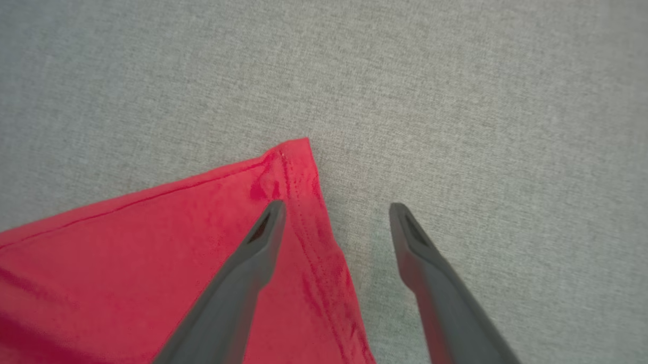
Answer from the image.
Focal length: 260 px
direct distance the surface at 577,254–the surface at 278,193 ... 16.7 centimeters.
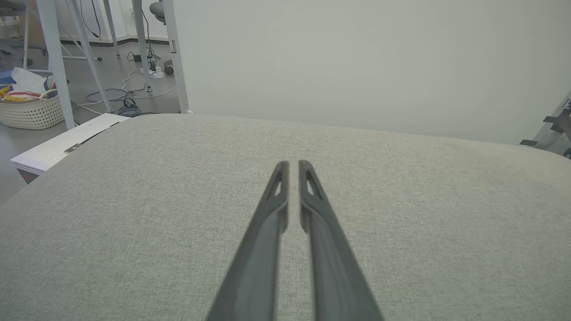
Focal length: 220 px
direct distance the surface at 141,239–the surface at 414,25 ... 69.8 centimeters.
